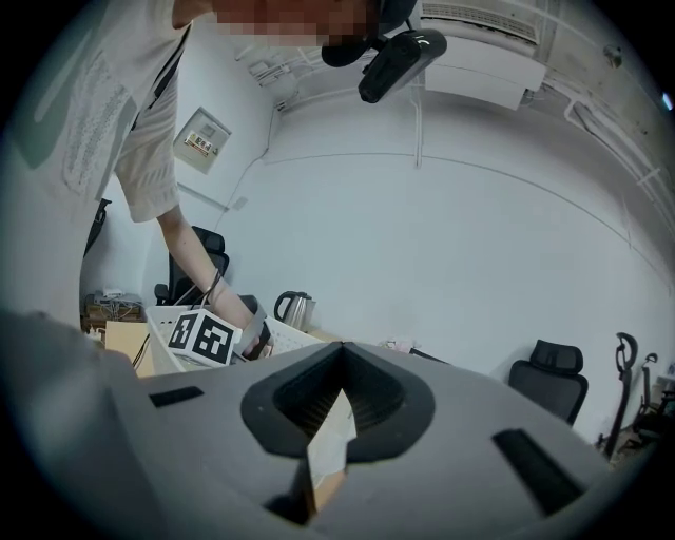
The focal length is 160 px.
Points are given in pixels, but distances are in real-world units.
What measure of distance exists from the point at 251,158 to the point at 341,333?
2060 mm

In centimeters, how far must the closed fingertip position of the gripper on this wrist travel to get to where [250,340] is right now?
19.5

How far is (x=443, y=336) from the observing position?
75.8 centimetres

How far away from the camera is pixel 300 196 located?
1.28 meters

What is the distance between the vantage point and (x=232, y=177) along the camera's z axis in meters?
1.41

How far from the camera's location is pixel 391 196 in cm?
101.1

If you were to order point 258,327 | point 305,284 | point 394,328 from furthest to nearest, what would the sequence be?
point 305,284, point 394,328, point 258,327

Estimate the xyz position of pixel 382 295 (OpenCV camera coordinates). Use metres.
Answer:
(0.260, 0.182, 0.925)

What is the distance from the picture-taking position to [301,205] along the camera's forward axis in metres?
1.26

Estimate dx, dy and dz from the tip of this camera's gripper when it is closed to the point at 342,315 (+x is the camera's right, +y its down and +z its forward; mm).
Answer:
(28, 268, 875)

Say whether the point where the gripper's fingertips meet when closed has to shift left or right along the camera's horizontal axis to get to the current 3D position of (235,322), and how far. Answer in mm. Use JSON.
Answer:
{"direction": "left", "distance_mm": 172}

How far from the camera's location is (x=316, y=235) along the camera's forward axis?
1.15 m

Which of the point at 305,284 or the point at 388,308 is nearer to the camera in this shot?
the point at 388,308

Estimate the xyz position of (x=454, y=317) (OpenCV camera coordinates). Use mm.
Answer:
(649, 297, 758)

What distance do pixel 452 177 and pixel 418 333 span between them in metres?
1.06

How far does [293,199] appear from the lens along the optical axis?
1.30 metres

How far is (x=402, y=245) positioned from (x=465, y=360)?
785 mm

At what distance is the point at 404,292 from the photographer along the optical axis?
0.89 m

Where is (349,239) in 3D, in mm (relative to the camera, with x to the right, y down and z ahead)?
(72, -173, 1058)

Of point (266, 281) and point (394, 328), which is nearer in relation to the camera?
point (394, 328)

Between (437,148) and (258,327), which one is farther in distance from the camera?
(437,148)

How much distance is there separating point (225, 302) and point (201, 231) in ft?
4.23

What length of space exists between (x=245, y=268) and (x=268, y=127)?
5.877 ft

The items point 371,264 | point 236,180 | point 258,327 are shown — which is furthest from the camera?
point 236,180

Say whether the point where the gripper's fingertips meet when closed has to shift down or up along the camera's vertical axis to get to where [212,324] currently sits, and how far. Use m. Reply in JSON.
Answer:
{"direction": "down", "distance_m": 0.027}

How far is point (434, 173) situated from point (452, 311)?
92.7cm

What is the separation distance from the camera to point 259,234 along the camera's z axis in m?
1.37
